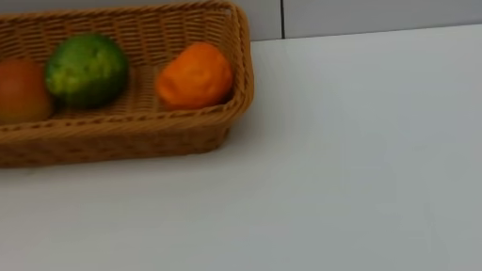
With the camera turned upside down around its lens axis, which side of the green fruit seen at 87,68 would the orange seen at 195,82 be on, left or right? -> left
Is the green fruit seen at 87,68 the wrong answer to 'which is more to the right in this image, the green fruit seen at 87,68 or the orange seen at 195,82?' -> yes
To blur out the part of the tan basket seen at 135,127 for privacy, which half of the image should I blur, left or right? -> left
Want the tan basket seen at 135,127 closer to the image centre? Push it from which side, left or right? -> left
